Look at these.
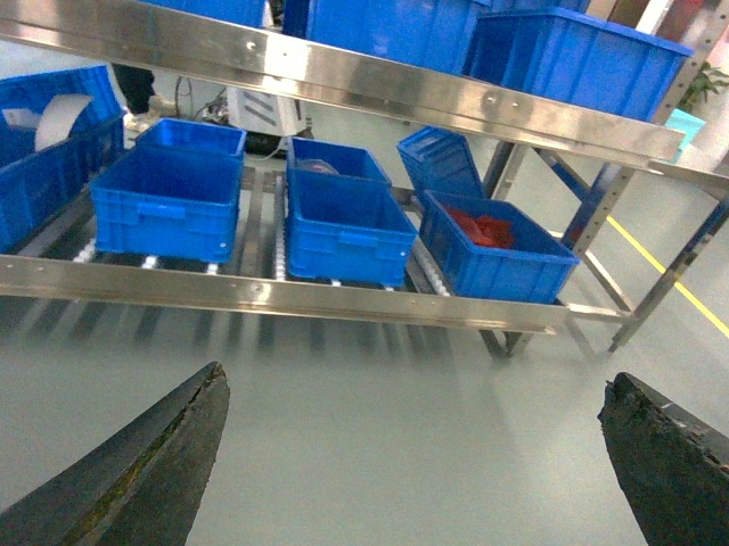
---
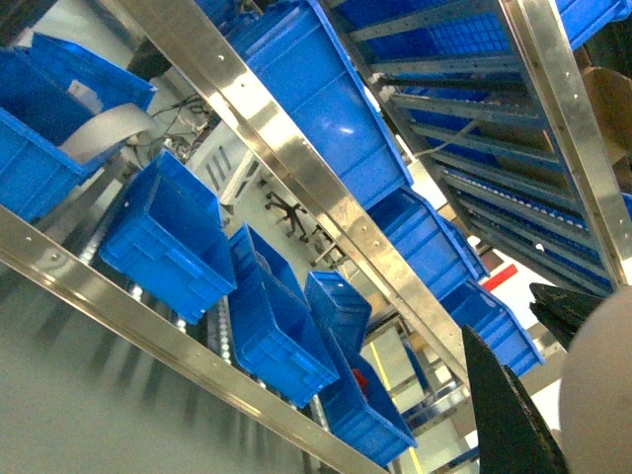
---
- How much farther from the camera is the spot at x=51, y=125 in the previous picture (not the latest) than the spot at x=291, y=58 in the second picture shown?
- 51.4 cm
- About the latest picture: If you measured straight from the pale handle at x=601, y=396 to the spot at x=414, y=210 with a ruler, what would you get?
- About 115.1 cm
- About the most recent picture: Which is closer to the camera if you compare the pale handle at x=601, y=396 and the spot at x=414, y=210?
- The pale handle at x=601, y=396
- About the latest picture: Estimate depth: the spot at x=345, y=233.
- About 85.0 cm
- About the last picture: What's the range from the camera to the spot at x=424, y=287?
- About 100.2 cm
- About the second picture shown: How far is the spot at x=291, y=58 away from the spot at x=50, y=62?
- About 73.8 cm
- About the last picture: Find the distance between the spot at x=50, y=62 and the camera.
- About 105.0 cm
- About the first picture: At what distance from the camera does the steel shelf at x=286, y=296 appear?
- About 113.0 cm
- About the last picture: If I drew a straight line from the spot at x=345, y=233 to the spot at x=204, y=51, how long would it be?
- About 43.1 cm
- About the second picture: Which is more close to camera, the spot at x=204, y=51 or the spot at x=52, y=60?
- The spot at x=204, y=51
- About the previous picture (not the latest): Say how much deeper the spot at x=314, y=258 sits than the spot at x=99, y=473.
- About 111.8 cm
